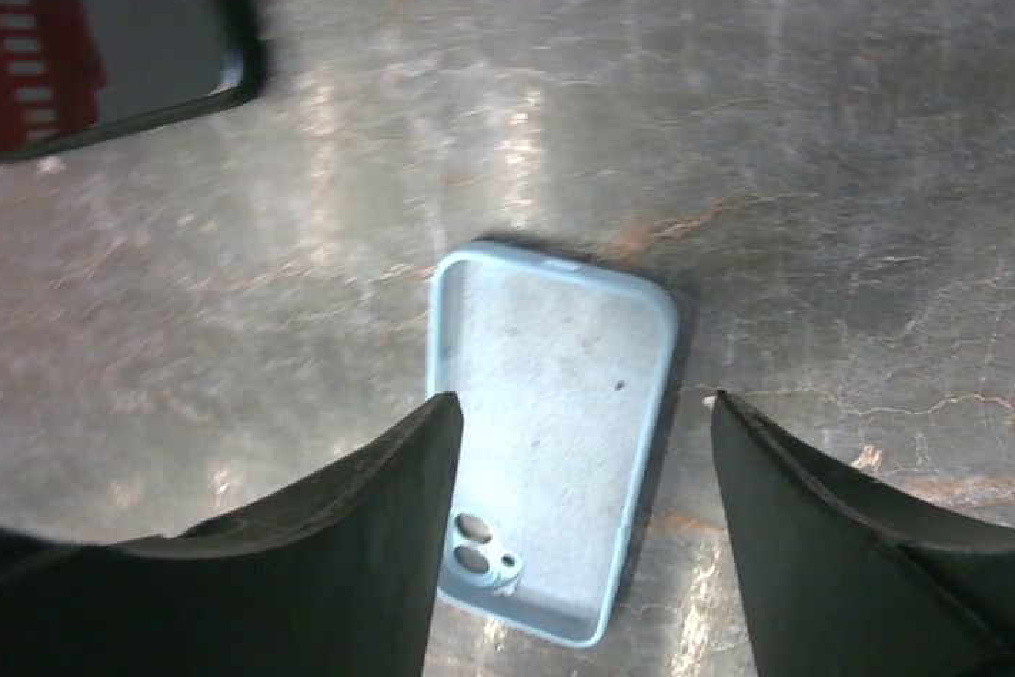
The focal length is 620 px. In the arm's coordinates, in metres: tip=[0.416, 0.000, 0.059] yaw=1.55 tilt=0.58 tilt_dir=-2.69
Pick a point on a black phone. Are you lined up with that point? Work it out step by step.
Black phone: at (114, 62)
Where the gripper would land: (628, 342)
Gap right in the image ≈ -0.170 m
Gap up in the image ≈ 0.082 m
Image right, in the arm's axes = (cos(yaw), sin(yaw)) = (cos(1.55), sin(1.55)) = (0.021, 1.000)
Image up, in the arm's axes = (-sin(yaw), cos(yaw)) = (-1.000, 0.021)
Move = gap right × image right + gap up × image up = -0.170 × (0.021, 1.000) + 0.082 × (-1.000, 0.021) = (-0.086, -0.168) m
Target = tip + move = (0.416, 0.000) + (-0.086, -0.168) = (0.330, -0.168) m
Length of the move = √((-0.086)² + (-0.168)²) = 0.189 m
Lined up (within 0.02 m)? 0.189 ≥ 0.02, so no
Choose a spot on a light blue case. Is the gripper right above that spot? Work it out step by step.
Light blue case: at (553, 327)
Where the gripper would land: (628, 342)
Gap right in the image ≈ -0.024 m
Gap up in the image ≈ 0.003 m
Image right, in the arm's axes = (cos(yaw), sin(yaw)) = (cos(1.55), sin(1.55)) = (0.021, 1.000)
Image up, in the arm's axes = (-sin(yaw), cos(yaw)) = (-1.000, 0.021)
Move = gap right × image right + gap up × image up = -0.024 × (0.021, 1.000) + 0.003 × (-1.000, 0.021) = (-0.004, -0.024) m
Target = tip + move = (0.416, 0.000) + (-0.004, -0.024) = (0.412, -0.024) m
Length of the move = √((-0.004)² + (-0.024)²) = 0.024 m
Lined up (within 0.02 m)? 0.024 ≥ 0.02, so no
